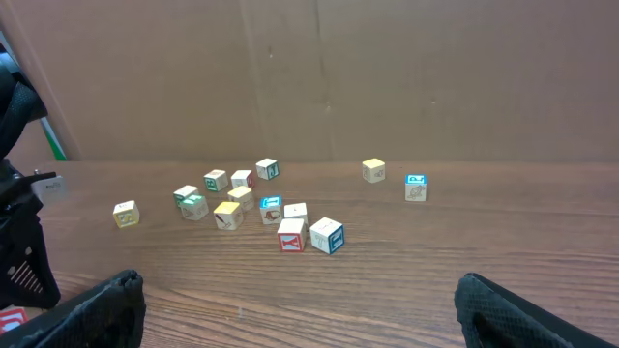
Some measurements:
<question>For an observer way out past the Y-printed cube at pixel [327, 228] and the green-faced cube at pixel [267, 167], facing the camera, which would be the background object, the green-faced cube at pixel [267, 167] or the Y-printed cube at pixel [327, 228]?</question>
<answer>The Y-printed cube.</answer>
<question>Suppose scene points in front of the lens get negative z values. Which object's z is the minimum of the two, the green-faced cube at pixel [267, 167] or the Y-printed cube at pixel [327, 228]?</question>
<answer>The green-faced cube.</answer>
